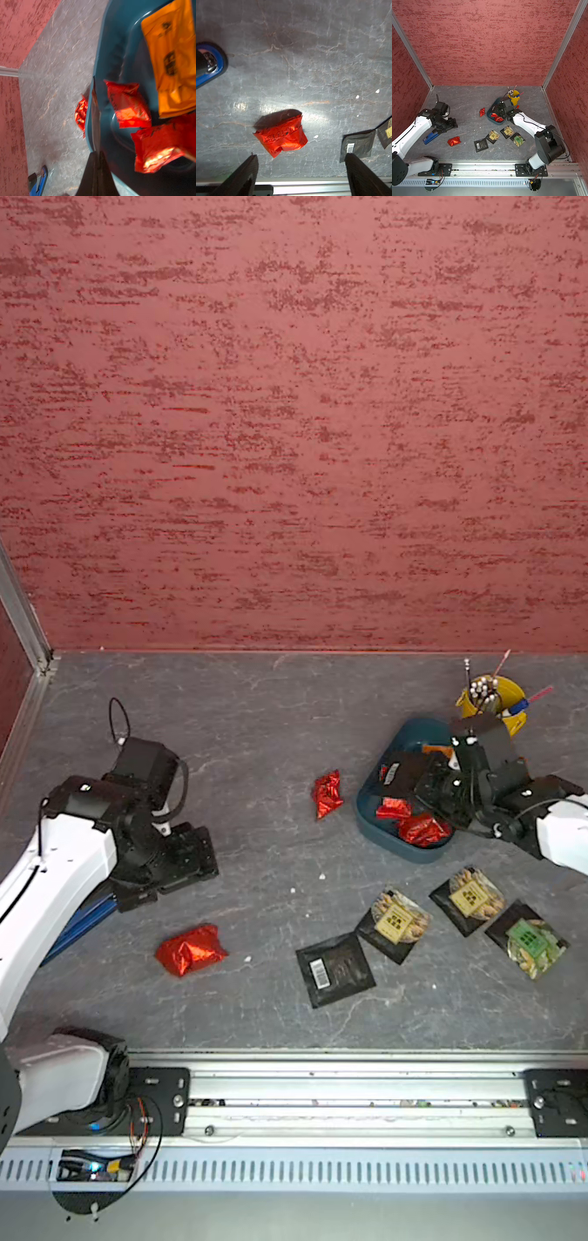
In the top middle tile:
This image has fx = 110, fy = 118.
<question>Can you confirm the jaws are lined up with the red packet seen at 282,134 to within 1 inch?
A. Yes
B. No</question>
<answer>B</answer>
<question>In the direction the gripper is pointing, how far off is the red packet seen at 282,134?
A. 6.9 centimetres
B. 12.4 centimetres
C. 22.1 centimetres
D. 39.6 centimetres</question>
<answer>A</answer>
